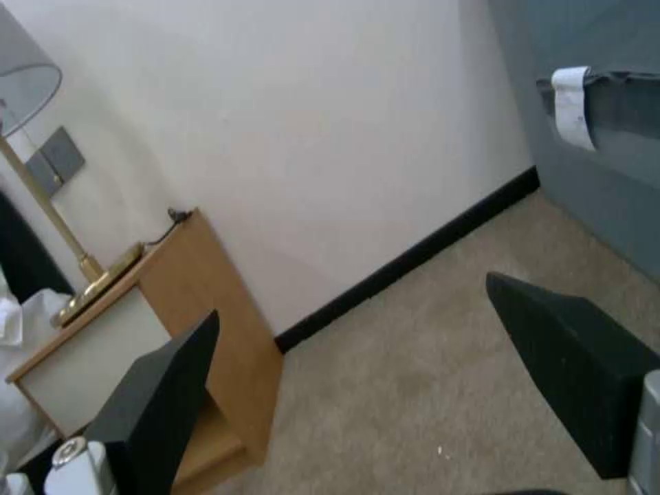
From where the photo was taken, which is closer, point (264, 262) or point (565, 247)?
point (565, 247)

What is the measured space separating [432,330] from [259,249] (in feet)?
1.641

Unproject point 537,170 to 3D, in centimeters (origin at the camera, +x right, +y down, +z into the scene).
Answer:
(52.1, -13.6, 83.8)

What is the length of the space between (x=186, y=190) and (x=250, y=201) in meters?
0.179

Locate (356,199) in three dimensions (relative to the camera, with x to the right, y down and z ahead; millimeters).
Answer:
(71, -87, 912)

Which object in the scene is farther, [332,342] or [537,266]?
[332,342]

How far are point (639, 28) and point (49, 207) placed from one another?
3.583 feet

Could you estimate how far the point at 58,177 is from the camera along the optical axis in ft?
3.072

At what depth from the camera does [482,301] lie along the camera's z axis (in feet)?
2.390

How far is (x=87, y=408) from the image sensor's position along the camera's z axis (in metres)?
0.738

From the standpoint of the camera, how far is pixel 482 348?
0.643 m

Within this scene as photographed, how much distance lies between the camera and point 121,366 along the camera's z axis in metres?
0.697

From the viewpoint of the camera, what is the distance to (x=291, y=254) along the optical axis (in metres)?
0.968

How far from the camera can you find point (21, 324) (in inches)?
33.63

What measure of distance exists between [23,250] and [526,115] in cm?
137.4

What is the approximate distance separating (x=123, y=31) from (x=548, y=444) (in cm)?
107.8

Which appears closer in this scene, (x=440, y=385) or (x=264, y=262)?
(x=440, y=385)

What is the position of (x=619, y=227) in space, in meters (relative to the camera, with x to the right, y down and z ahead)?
(0.466, -0.017, 0.537)

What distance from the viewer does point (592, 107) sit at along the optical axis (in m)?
0.446

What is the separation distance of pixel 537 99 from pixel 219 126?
2.417ft

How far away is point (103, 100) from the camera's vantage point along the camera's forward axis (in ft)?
2.868
